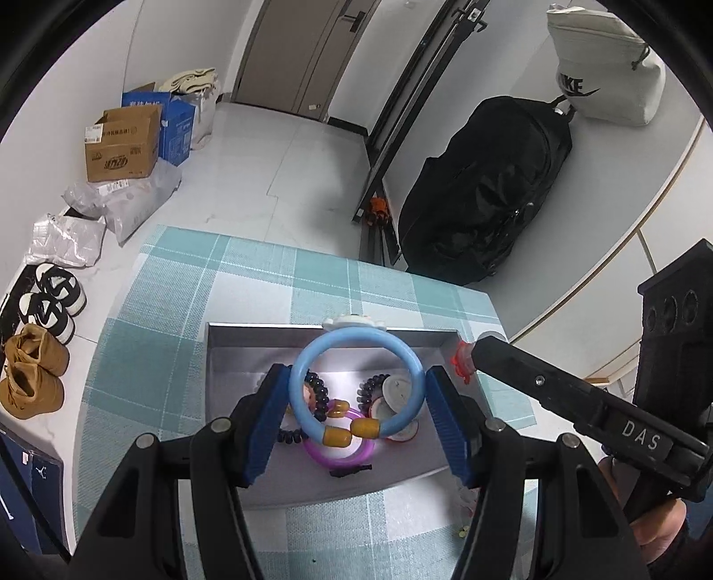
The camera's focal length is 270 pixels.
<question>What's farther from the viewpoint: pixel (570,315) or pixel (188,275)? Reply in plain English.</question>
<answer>That would be pixel (570,315).</answer>
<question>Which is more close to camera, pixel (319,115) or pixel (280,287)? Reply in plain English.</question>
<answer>It's pixel (280,287).</answer>
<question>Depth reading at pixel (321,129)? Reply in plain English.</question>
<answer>It's about 70.7 inches away.</answer>
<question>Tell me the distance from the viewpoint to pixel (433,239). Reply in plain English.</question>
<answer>I'd estimate 20.3 inches.</answer>
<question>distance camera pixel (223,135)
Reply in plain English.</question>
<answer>Approximately 48.7 inches.</answer>
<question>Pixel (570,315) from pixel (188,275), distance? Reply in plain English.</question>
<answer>Straight line: 24.0 inches.</answer>
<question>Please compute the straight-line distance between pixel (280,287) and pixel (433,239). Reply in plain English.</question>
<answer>About 14.4 inches.</answer>
